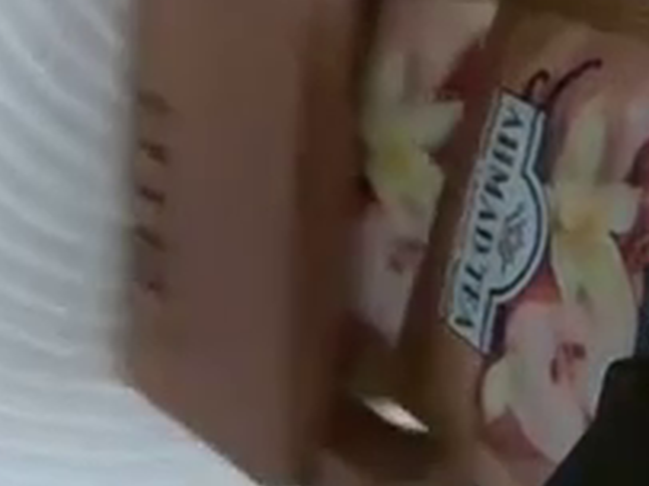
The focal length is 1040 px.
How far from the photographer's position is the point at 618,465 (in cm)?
7.8

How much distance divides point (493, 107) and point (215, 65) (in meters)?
0.043

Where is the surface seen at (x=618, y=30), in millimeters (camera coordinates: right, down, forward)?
(36, -26, 125)

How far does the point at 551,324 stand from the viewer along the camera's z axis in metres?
0.130

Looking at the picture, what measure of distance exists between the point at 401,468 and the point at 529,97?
5.5 centimetres

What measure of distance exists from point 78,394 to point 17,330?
0.57 inches

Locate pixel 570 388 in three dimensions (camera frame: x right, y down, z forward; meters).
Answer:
(0.031, 0.018, 0.128)

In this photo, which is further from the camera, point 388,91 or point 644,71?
point 388,91

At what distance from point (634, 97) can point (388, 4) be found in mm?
42

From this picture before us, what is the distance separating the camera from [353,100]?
0.150 m

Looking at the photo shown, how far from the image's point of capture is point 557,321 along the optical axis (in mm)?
130

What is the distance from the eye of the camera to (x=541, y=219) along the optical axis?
0.131 m

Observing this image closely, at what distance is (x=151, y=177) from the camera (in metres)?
0.171

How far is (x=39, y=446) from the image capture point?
0.565 ft

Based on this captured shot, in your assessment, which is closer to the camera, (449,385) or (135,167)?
(449,385)

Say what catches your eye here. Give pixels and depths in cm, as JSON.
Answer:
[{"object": "beige square paper tea sachet", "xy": [631, 266], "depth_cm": 12.0}]

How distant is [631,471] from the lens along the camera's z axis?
7.6cm
